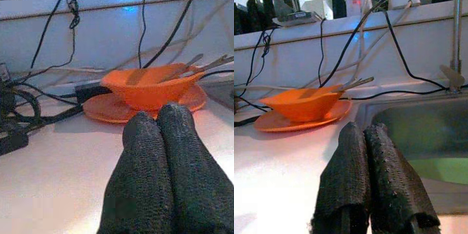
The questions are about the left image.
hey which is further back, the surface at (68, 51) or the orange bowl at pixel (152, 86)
the surface at (68, 51)
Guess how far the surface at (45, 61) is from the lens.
about 62 centimetres
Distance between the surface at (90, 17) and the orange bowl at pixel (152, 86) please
about 29 centimetres
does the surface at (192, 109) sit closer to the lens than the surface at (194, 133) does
no
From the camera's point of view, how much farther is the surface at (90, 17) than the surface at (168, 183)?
about 53 centimetres
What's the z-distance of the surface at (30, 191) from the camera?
about 28 centimetres
